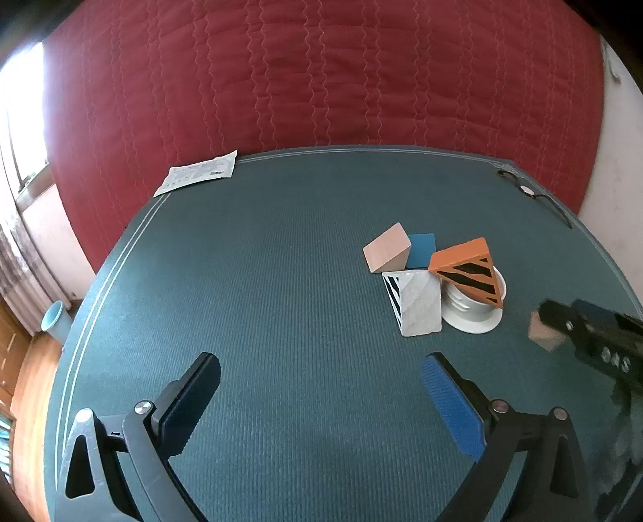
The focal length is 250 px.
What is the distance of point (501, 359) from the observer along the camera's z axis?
13.3cm

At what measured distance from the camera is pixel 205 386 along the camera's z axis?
89 millimetres

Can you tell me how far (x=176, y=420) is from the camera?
6.3 centimetres

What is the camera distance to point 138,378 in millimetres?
132

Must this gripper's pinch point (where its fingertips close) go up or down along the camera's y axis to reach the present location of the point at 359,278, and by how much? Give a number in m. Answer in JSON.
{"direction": "up", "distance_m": 0.039}

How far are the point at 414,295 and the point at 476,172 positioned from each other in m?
0.350

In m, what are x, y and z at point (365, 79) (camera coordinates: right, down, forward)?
(0.076, -0.362, 0.327)

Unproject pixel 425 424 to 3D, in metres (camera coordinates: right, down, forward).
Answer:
(0.057, 0.078, 0.113)

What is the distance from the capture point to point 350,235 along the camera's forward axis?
0.226m

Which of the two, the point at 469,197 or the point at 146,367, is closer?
the point at 146,367

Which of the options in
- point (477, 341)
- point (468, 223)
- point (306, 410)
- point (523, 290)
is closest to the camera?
point (306, 410)

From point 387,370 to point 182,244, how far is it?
230 mm

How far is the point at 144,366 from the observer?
0.139 m

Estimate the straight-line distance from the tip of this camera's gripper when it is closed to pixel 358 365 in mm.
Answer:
28

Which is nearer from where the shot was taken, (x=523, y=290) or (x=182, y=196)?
(x=523, y=290)

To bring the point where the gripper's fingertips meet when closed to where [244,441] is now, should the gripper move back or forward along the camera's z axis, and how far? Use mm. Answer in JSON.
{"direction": "back", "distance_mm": 20}

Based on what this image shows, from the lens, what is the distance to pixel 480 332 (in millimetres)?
148

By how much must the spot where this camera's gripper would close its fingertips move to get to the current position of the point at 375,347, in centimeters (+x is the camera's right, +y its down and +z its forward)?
(3.3, 0.5, 1.9)

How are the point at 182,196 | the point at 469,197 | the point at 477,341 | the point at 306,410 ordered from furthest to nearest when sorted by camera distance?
the point at 182,196 > the point at 469,197 > the point at 477,341 > the point at 306,410

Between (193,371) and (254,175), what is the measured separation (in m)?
0.321

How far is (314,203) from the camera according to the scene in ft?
0.879

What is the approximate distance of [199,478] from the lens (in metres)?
0.092

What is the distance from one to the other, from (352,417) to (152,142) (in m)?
0.550

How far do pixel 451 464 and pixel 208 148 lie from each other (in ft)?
1.772

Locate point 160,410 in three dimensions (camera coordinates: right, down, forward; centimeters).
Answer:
(-5.4, 4.2, 6.1)

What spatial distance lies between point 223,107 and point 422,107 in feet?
1.213

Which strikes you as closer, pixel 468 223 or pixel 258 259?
pixel 258 259
